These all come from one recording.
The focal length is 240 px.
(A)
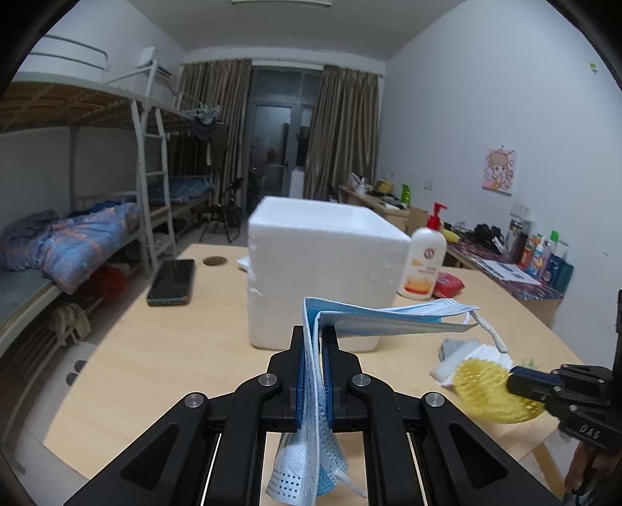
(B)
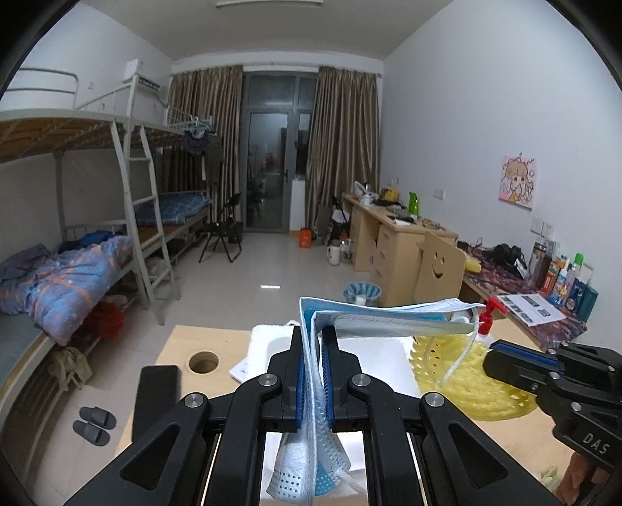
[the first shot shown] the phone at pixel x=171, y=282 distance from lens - 37.4 centimeters
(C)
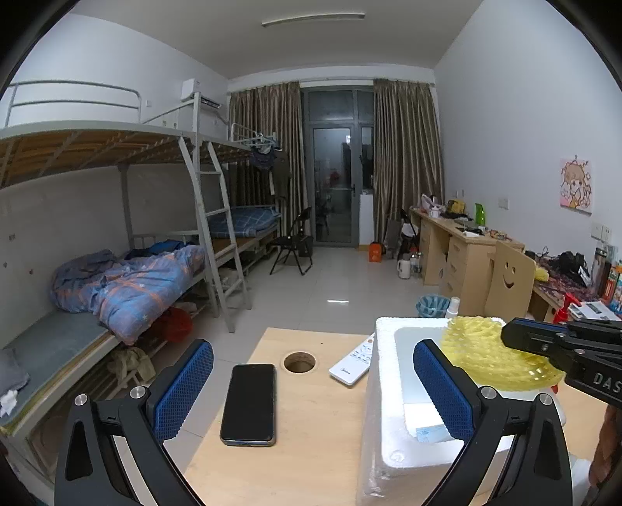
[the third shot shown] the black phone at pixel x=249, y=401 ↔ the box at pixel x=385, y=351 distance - 23.1 centimeters
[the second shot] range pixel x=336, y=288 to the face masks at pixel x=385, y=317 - 216.8 centimeters
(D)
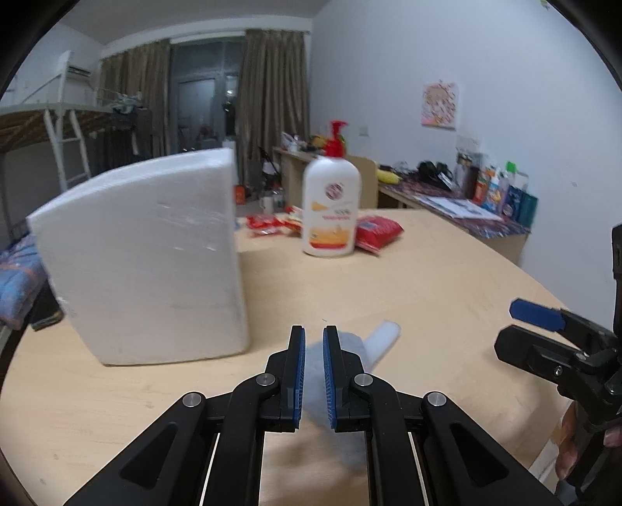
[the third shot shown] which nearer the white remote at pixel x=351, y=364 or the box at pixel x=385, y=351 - the box
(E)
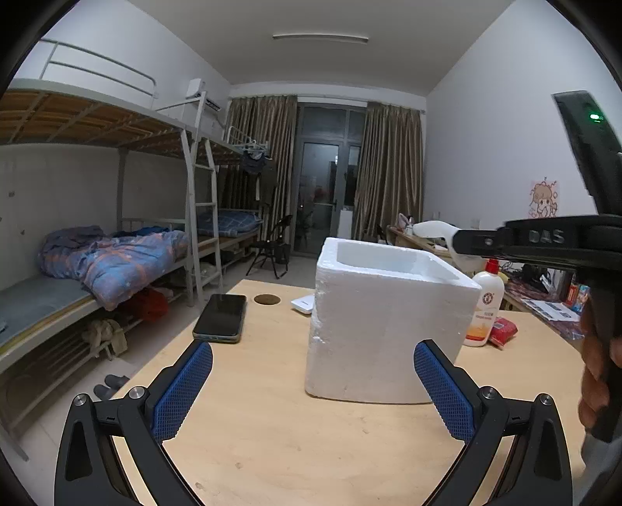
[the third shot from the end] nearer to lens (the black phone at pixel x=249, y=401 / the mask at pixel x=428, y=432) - the mask
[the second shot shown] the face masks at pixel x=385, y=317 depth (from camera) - 11.4 centimeters
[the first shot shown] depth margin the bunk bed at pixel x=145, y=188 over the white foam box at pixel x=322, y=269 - 104.8 centimeters
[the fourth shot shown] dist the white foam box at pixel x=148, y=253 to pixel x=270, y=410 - 12.1 centimeters
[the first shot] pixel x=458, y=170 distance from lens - 156.2 centimeters
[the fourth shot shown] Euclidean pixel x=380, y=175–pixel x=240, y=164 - 282.3 centimeters
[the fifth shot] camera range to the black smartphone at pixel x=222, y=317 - 38.8 centimeters
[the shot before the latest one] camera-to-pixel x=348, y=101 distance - 200.5 centimeters
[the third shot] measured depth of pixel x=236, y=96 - 306.7 centimeters
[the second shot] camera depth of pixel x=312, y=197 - 337.3 centimeters
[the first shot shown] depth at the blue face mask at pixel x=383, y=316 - 10.9 centimeters
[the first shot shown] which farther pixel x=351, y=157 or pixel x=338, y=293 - pixel x=351, y=157
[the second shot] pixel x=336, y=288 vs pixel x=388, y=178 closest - pixel x=336, y=288
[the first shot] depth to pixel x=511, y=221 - 89.6 centimeters
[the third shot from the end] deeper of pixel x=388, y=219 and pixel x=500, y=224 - pixel x=388, y=219
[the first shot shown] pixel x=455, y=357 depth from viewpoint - 27.5 centimeters
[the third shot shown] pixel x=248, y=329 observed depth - 178.8 centimeters
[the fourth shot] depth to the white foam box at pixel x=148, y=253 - 12.6 centimeters
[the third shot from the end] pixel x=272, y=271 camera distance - 291.1 centimeters
